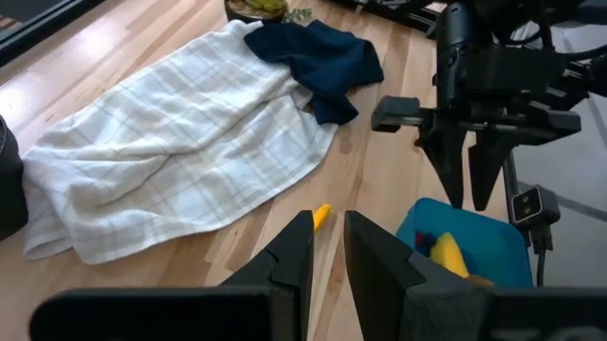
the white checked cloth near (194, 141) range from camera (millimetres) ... 383
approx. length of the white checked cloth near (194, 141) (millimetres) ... 367
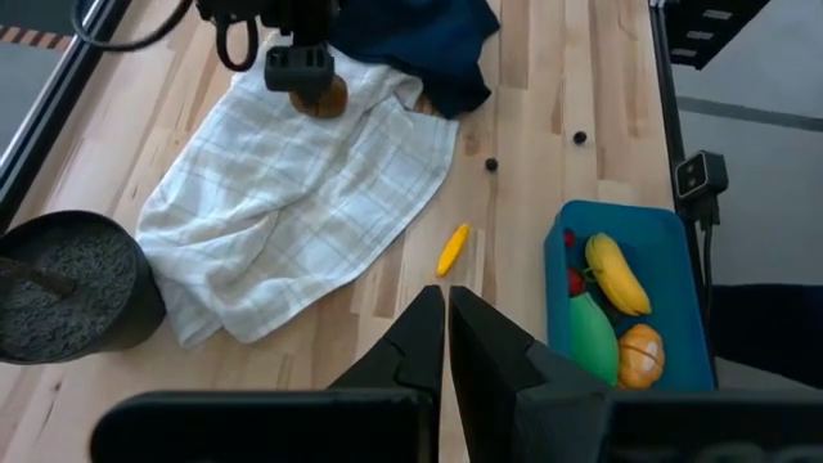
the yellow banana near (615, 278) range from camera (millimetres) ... 423
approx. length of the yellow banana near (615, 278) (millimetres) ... 90
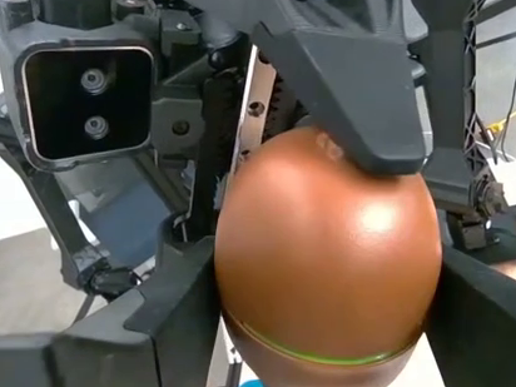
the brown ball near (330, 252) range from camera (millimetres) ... 73
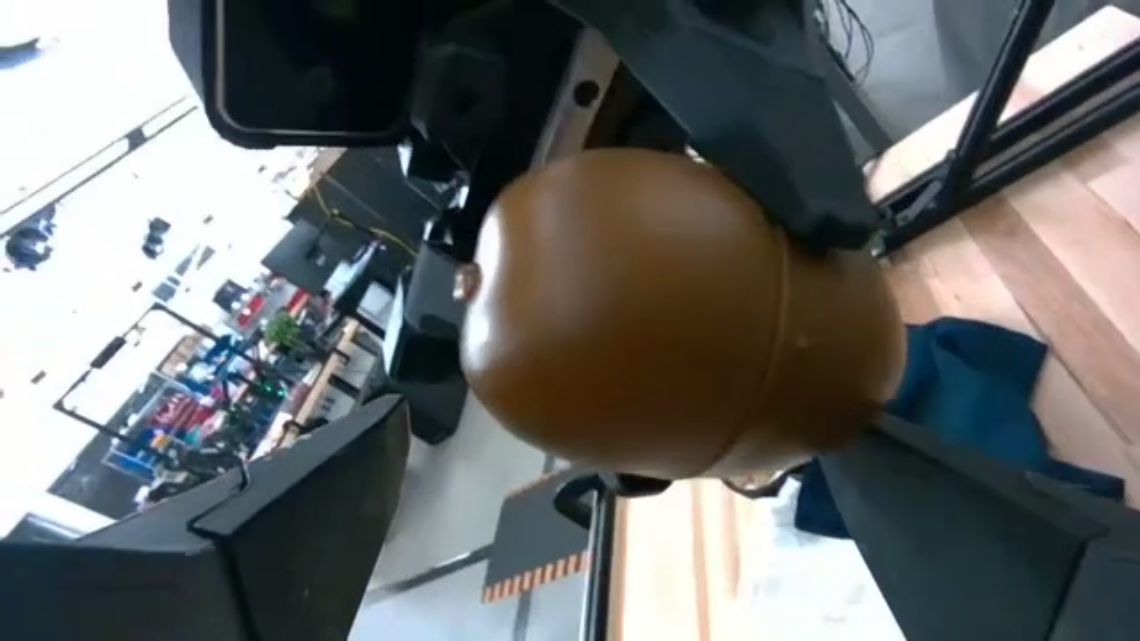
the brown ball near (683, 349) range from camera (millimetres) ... 67
